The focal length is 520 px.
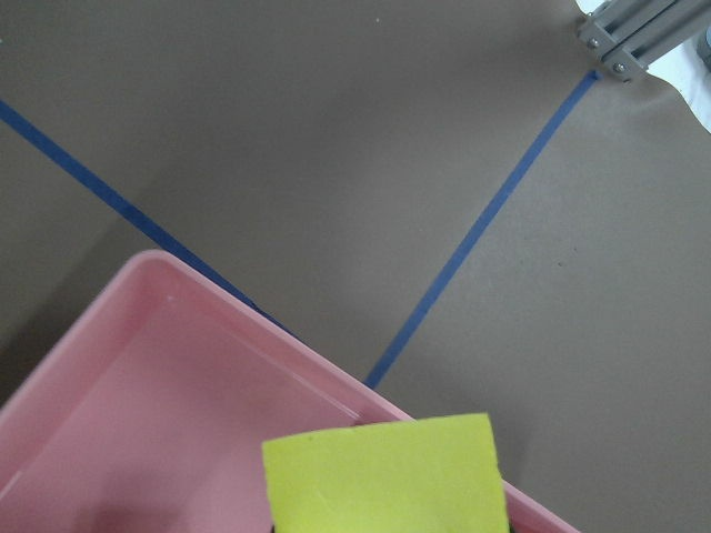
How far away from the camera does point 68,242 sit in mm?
335

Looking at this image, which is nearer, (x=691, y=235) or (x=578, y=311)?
(x=578, y=311)

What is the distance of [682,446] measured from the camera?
0.429 metres

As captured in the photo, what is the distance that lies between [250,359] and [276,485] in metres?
0.218

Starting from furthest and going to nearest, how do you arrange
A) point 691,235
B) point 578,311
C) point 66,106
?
point 691,235 → point 578,311 → point 66,106

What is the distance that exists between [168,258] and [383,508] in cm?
17.2

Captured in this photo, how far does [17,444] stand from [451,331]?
0.286 meters

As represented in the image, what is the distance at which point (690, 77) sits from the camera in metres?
0.489

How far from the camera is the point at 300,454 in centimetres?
13.8

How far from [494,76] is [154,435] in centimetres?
38.1

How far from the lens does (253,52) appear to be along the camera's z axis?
387 mm

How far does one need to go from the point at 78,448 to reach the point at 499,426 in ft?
0.948

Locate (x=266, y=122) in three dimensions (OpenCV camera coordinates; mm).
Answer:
(-66, -108, 381)

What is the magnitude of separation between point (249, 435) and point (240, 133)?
21.2cm

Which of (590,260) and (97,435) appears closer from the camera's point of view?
(97,435)

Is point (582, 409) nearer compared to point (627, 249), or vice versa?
point (582, 409)

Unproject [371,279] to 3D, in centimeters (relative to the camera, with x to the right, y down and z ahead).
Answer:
(1.2, 0.8, 38.3)

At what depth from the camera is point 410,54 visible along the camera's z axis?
1.378 ft

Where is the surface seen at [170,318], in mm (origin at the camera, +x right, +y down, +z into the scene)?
(-121, 32, 339)

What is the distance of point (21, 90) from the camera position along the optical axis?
34.2 cm

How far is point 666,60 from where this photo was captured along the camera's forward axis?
0.483 metres

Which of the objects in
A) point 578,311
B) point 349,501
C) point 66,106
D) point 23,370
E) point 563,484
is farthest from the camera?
point 578,311

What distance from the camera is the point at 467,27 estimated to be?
17.22 inches
